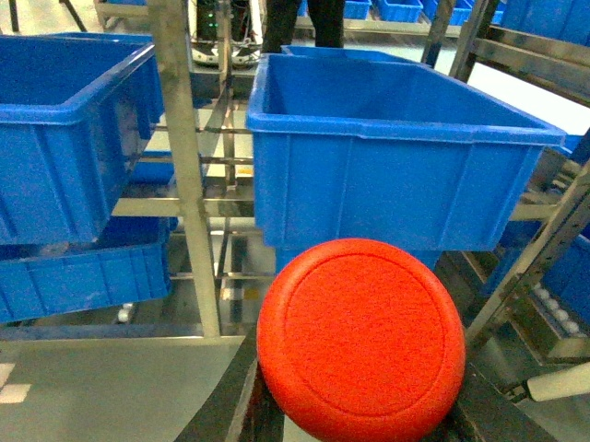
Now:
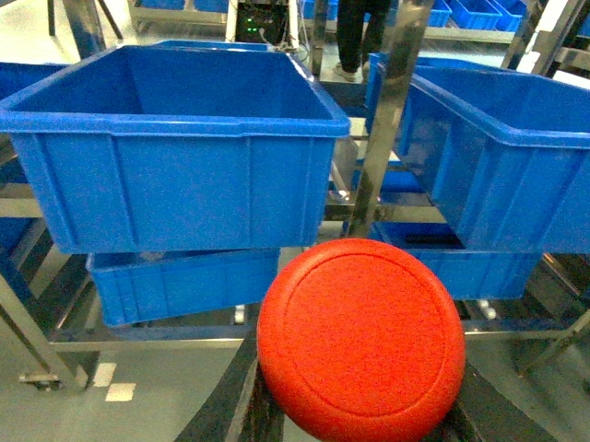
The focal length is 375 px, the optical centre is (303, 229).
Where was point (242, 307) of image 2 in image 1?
[130, 305]
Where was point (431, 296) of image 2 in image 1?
on the gripper
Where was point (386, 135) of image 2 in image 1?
[183, 125]
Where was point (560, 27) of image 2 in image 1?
[473, 17]
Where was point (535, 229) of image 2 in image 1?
[327, 224]
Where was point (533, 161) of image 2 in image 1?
[292, 150]
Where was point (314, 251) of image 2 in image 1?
moved
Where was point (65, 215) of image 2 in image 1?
out of view
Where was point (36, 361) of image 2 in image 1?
out of view
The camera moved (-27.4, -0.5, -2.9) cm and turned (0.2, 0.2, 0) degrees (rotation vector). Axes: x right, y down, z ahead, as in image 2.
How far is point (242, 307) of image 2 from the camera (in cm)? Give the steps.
Same point in image 1: (130, 305)
Lens distortion: small
Without the rotation = (130, 305) rotated by (-0.2, -0.2, 0) degrees = (128, 306)
Parallax in x = 128 - 242 = -114 px
Pixels from centre = 128 - 303 = -175 px
Depth = (focal length * move right - pixels from centre * move ahead) / parallax = (375 * (-27.4) - (-175) * (-2.9)) / (-114) = (-10275 - 507.5) / (-114) = -10782.5 / (-114) = 94.6 cm
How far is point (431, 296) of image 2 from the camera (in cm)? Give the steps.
Same point in image 1: it moves with the camera, so can't triangulate
Depth by eye ≈ 7.2 cm
